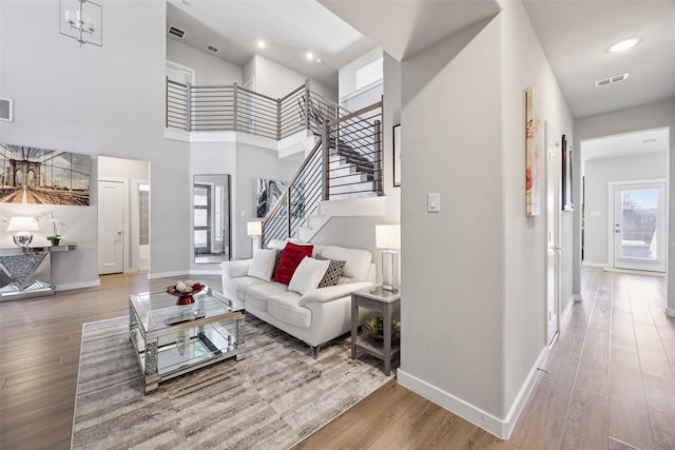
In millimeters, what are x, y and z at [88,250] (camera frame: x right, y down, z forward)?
(-4372, 444, 5008)

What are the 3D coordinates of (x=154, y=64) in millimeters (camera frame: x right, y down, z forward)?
(-3605, -3159, 5629)

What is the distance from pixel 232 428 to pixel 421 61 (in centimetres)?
255

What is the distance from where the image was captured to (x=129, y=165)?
6.55 m

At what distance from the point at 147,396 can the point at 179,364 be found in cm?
28

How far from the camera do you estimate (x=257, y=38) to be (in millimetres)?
6758

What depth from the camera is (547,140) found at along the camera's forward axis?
2.43 metres

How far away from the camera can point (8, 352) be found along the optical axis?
8.32 feet

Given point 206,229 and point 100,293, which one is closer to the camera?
point 100,293

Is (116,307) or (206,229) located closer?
(116,307)

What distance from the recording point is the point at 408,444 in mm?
1520

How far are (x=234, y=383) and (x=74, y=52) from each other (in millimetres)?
6152

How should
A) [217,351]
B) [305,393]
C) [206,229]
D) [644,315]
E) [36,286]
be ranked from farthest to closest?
[206,229]
[36,286]
[644,315]
[217,351]
[305,393]

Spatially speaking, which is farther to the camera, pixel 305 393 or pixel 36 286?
pixel 36 286

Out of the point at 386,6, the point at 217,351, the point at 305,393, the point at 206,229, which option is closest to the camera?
the point at 386,6

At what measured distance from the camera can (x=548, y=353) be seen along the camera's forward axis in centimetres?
254

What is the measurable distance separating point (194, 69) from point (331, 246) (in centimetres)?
648

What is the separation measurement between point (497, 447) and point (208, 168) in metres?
6.49

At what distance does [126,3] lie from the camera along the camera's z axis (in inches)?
208

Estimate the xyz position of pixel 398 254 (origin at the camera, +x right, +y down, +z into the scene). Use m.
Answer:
(0.61, 0.30, 2.87)

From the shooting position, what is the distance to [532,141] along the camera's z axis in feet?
6.12

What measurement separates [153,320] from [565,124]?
189 inches

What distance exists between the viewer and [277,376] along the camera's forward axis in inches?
84.7
